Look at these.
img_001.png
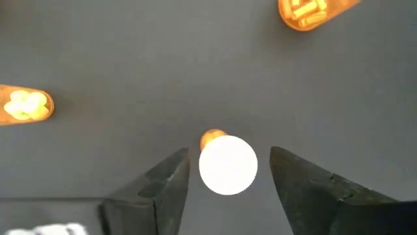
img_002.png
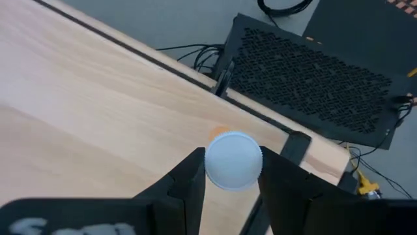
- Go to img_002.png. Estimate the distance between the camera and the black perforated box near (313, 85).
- 65.6 centimeters
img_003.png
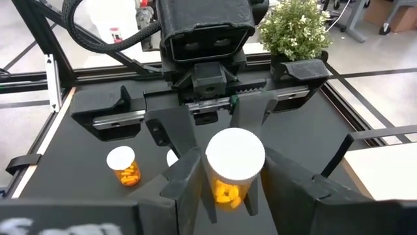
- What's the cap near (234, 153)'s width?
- 2.6 centimeters
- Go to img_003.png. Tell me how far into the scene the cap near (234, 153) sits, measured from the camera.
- 9.6 centimeters
